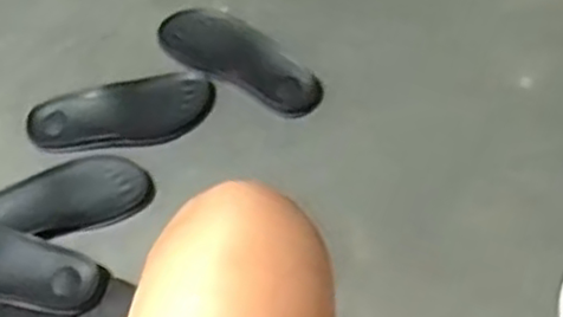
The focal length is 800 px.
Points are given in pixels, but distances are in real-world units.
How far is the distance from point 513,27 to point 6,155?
64.5 cm

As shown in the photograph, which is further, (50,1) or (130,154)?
(50,1)

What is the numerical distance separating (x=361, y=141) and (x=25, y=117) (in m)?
0.422

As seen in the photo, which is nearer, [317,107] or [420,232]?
[420,232]

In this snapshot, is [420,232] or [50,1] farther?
[50,1]

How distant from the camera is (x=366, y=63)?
101.1 centimetres

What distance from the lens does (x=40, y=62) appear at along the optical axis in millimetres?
1042

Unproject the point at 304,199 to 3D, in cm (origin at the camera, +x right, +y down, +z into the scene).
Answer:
(2.7, 4.8, 94.0)

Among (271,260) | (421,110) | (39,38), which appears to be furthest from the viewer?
(39,38)

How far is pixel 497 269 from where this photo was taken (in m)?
0.836

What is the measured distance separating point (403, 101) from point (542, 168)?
0.178 meters

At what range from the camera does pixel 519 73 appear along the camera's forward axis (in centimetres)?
95.5

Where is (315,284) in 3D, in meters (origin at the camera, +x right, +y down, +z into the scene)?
(0.018, 0.068, 0.434)

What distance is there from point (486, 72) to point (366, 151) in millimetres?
176

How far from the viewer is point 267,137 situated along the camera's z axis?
0.971 meters

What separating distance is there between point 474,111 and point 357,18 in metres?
0.214

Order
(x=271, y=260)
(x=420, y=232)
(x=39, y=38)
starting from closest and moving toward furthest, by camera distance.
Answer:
(x=271, y=260)
(x=420, y=232)
(x=39, y=38)

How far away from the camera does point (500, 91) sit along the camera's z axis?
946mm

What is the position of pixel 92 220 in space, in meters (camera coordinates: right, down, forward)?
(-0.220, 0.072, 0.926)

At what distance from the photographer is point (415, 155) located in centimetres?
92.1

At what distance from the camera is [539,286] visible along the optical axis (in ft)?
2.718

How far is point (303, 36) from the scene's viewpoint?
1042 mm

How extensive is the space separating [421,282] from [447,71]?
27.3 centimetres
